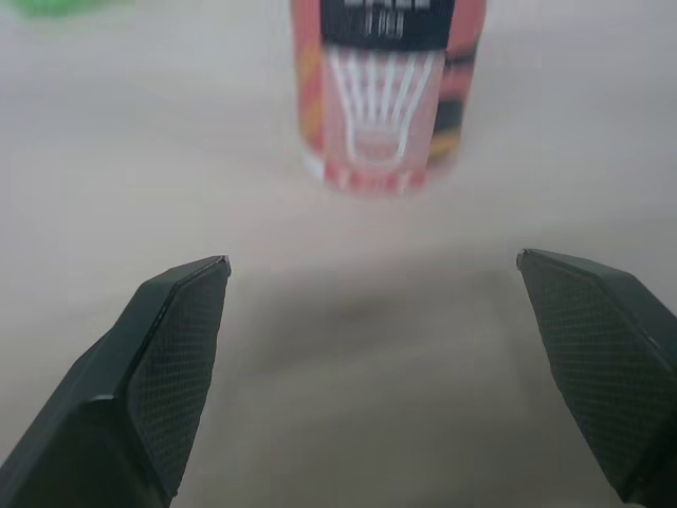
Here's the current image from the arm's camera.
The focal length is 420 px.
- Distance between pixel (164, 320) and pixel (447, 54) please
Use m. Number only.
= 0.123
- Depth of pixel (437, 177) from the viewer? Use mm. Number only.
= 159
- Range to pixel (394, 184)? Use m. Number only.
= 0.156
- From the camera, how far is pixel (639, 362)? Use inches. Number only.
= 2.5
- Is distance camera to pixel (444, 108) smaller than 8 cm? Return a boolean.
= False
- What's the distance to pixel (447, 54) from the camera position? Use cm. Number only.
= 13.8
